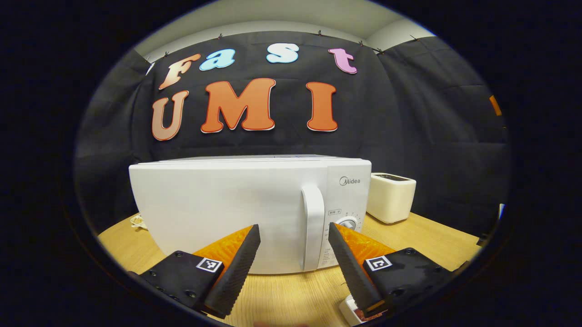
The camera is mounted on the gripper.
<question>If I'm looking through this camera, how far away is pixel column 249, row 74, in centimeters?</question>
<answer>63.0</answer>
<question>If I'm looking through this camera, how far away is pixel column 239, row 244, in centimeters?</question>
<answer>10.2</answer>
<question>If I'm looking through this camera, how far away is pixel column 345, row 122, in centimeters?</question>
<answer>72.9</answer>
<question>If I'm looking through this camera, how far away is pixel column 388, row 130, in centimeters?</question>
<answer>75.4</answer>
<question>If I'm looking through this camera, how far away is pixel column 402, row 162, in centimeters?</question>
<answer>80.4</answer>
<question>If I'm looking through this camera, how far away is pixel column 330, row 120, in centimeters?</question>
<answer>71.8</answer>
